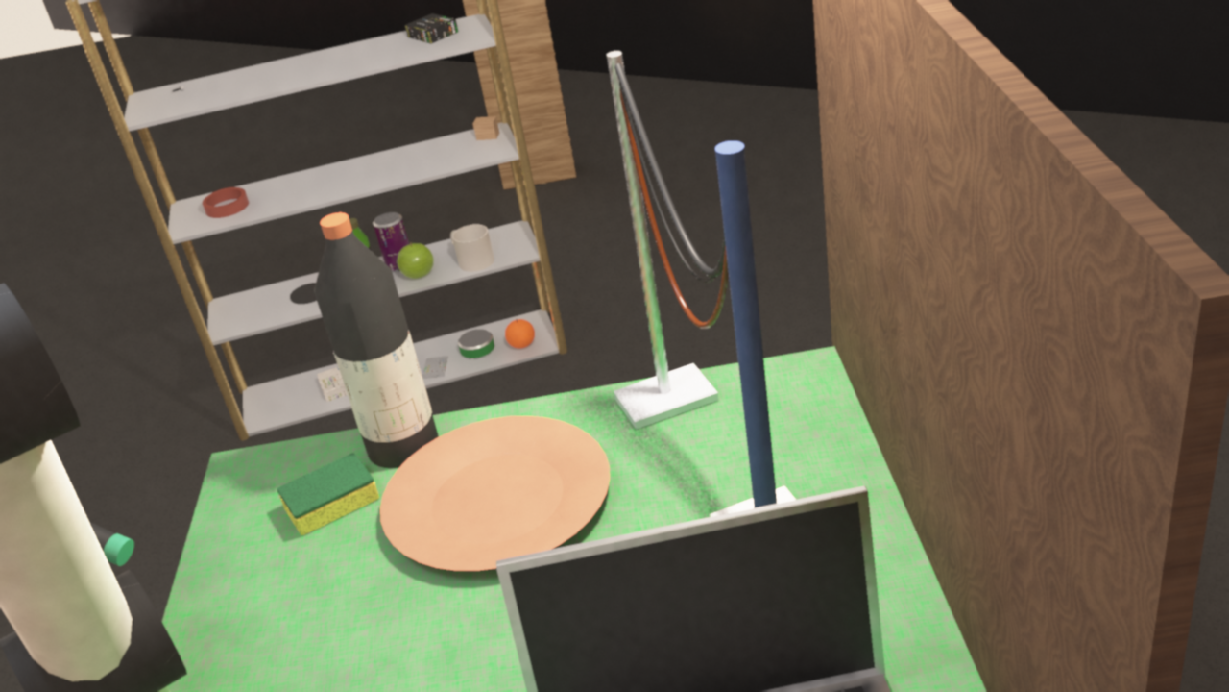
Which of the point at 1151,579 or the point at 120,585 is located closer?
the point at 1151,579

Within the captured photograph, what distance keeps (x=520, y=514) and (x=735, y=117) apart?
2.726m

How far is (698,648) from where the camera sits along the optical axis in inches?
41.54

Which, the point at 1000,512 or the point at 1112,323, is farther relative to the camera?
the point at 1000,512

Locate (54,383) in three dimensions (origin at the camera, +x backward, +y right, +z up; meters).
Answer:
(-0.713, -0.325, -0.022)

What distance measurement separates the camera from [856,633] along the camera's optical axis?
1067 mm

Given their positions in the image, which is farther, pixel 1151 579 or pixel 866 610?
pixel 866 610

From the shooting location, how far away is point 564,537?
1.286m

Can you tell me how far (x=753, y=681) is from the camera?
1075 millimetres

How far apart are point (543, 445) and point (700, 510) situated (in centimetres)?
21.9

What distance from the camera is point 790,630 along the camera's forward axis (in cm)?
105.8

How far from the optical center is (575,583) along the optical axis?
1.016 metres

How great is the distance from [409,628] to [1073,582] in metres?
0.681

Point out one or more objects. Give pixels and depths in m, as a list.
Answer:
- sponge [327, 493]: 1.383 m
- plate [494, 492]: 1.386 m

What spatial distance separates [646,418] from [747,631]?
1.410 ft

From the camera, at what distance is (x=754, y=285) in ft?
3.587

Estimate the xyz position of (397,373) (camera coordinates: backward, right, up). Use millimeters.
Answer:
(-1392, -246, -31)

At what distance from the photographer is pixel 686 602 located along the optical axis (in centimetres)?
103.5
